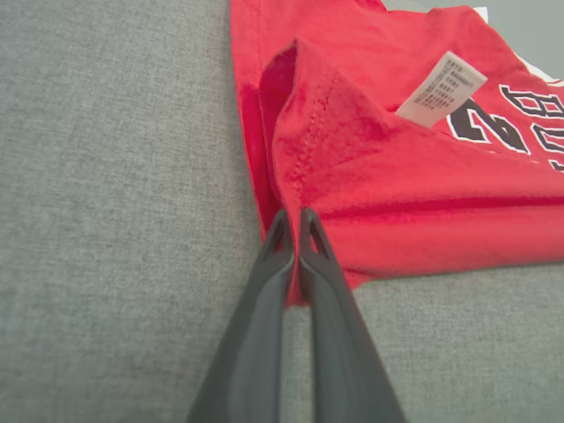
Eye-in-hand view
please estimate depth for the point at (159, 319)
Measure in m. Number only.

0.092

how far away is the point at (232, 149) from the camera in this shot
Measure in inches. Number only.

4.9

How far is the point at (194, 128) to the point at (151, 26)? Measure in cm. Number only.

7.0

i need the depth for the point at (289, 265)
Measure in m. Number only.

0.079

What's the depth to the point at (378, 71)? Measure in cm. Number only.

17.7

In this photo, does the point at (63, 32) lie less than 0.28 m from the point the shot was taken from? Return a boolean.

True

